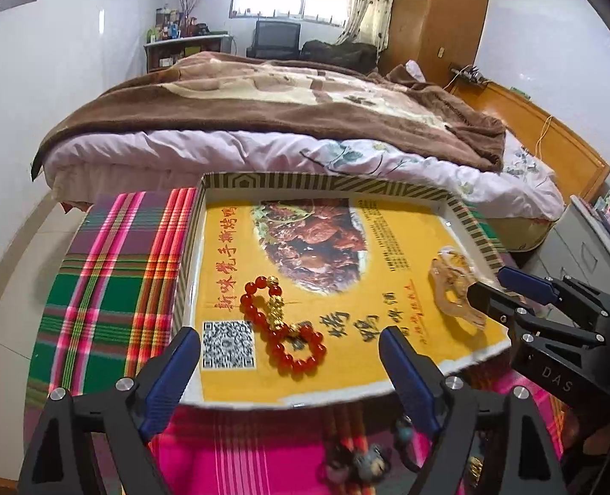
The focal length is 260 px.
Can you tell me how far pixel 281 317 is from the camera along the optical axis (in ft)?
0.59

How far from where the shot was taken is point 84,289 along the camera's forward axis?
0.582ft

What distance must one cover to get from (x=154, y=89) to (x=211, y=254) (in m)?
0.69

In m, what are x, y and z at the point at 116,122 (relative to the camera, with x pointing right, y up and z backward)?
(-0.441, 0.306, -0.449)

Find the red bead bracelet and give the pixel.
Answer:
(282, 326)

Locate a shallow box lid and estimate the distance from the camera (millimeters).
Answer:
(328, 181), 299 millimeters

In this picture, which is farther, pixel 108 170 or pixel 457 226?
pixel 108 170

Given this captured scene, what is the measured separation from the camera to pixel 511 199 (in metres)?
0.66

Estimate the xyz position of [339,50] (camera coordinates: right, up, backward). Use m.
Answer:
(0.336, 1.782, -1.857)

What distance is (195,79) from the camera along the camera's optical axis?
0.77 m

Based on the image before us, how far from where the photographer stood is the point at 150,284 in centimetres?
19.9

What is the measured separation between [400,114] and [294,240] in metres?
0.96

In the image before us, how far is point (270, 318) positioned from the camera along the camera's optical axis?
179mm

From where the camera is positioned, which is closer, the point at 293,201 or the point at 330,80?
the point at 293,201

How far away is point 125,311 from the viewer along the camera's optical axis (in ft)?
0.57

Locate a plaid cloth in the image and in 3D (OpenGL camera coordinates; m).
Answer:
(111, 283), at (-0.175, -0.032, -0.189)

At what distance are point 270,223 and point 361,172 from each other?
355 mm

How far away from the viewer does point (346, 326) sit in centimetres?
20.0

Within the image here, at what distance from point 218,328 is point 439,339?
189 millimetres

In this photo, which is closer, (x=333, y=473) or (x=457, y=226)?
(x=333, y=473)

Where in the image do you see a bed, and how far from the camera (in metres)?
(294, 105), 0.723 metres
